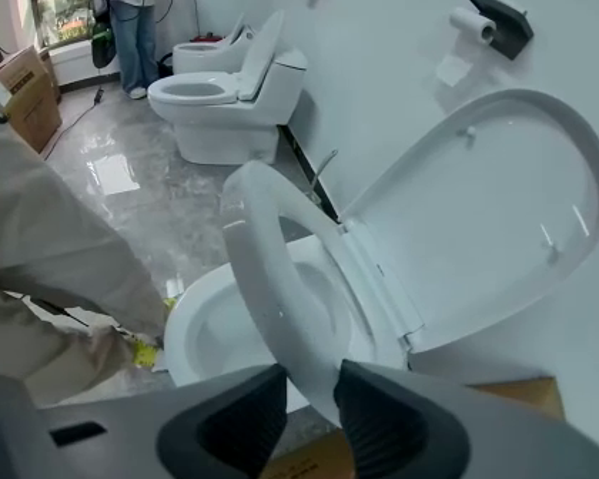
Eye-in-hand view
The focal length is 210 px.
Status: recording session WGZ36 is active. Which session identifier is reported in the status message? The reported session identifier is WGZ36.
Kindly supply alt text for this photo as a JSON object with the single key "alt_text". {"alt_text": "A gripper at the partly raised seat of a white toilet, with more toilets and people in the background."}
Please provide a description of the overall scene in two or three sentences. The photo shows a room with a shiny grey floor and several white toilets placed along a pale wall. In the foreground, a gripper with dark fingers is at the seat of the nearest toilet, while a roll of paper hangs from a dark holder on the wall. People are partly visible at the left and in the background, along with cardboard boxes and a window.
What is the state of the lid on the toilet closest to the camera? Open
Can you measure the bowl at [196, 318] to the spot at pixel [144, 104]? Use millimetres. 1848
